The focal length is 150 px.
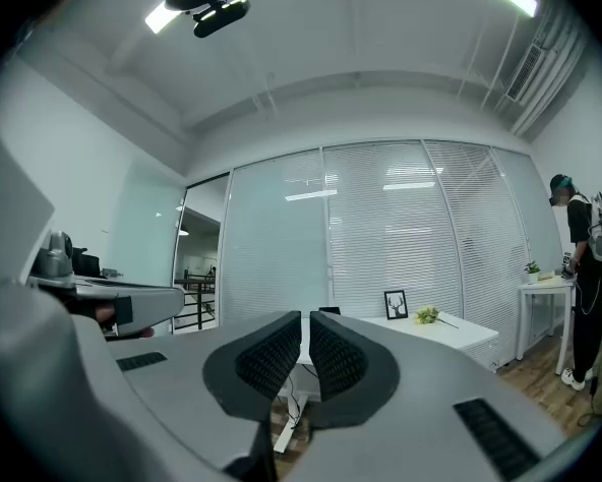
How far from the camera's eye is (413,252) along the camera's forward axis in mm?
1079

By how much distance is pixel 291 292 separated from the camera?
128.9 centimetres

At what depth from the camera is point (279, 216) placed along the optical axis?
4.889 feet

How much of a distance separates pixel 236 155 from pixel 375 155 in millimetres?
1811

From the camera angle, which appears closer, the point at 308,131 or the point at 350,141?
the point at 350,141

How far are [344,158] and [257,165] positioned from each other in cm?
103.3

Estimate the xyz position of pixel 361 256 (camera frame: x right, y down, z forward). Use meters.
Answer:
(0.492, 0.130, 1.194)

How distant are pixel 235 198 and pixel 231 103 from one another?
1751mm

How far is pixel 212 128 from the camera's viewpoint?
7.853ft

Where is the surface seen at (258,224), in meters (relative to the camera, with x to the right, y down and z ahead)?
(-0.432, -0.171, 1.537)

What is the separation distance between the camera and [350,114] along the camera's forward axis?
155.1cm

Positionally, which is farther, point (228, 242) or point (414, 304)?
point (228, 242)

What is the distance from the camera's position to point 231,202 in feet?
5.665

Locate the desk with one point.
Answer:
(457,333)

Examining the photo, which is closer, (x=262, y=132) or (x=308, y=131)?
(x=308, y=131)

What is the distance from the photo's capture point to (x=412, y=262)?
1.065 m

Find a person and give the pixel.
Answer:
[586,278]

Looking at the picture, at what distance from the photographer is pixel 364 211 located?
1.267 meters

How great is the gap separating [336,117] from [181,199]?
257.1 cm
